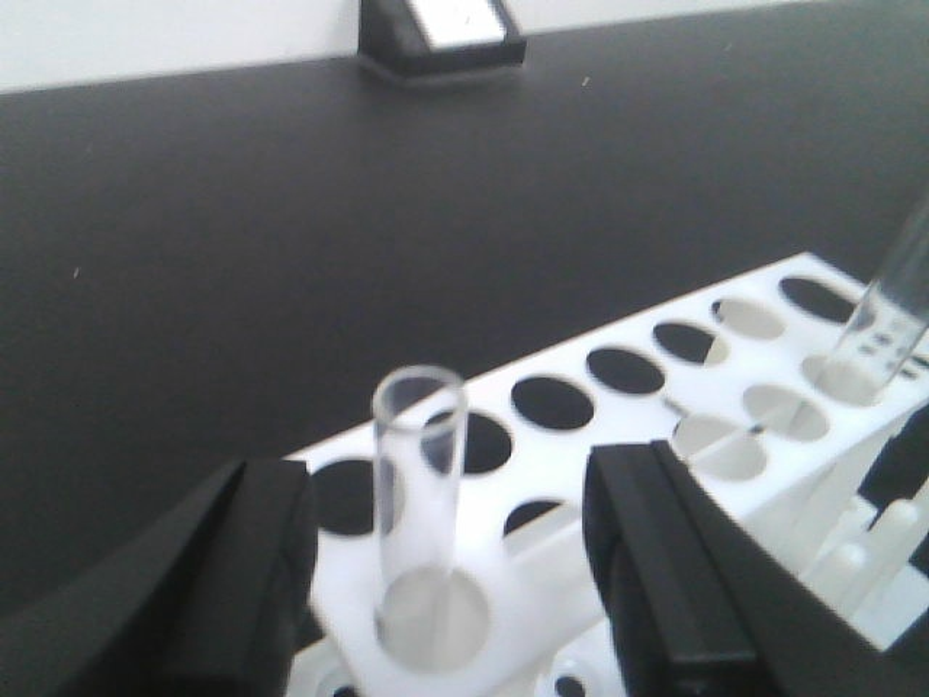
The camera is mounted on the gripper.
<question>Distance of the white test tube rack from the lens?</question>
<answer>Around 19.2 cm</answer>
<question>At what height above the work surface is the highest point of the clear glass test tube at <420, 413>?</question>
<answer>Around 15.0 cm</answer>
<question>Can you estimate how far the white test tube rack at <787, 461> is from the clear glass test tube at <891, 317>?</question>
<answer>Around 5.1 cm</answer>
